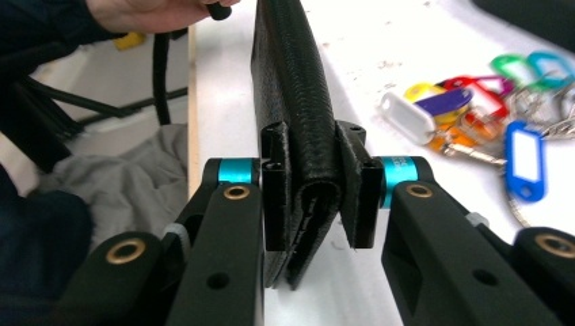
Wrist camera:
range to the spot at (x=145, y=112): 157.6 cm.
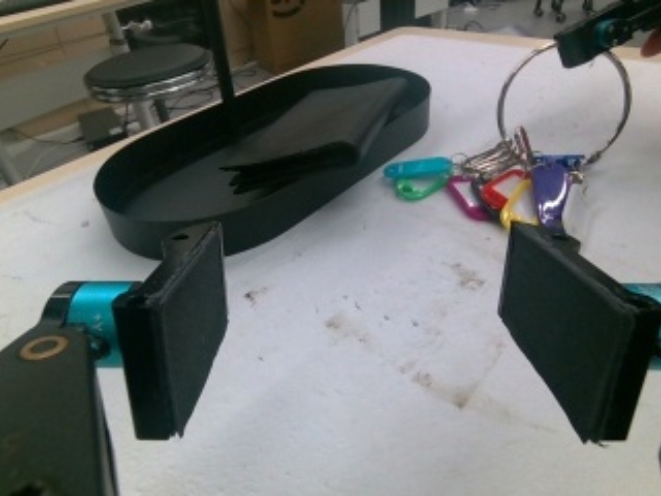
range to the spot at (x=1, y=426): 5.3 cm.
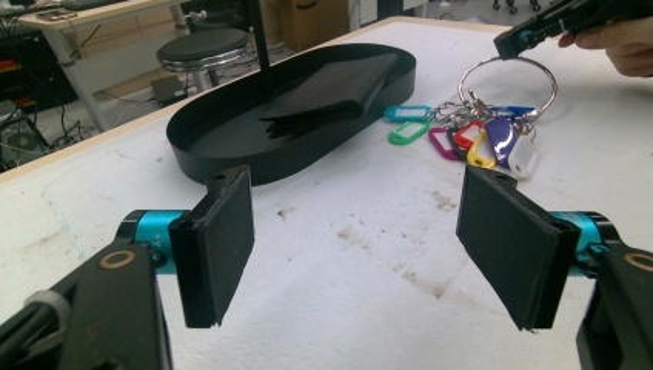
range to the spot at (x=281, y=255): 21.5 cm.
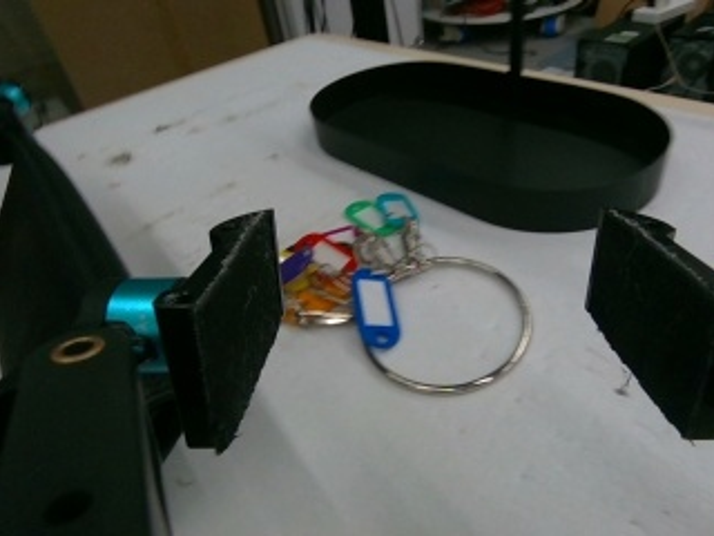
range to the spot at (x=331, y=266): 27.2 cm.
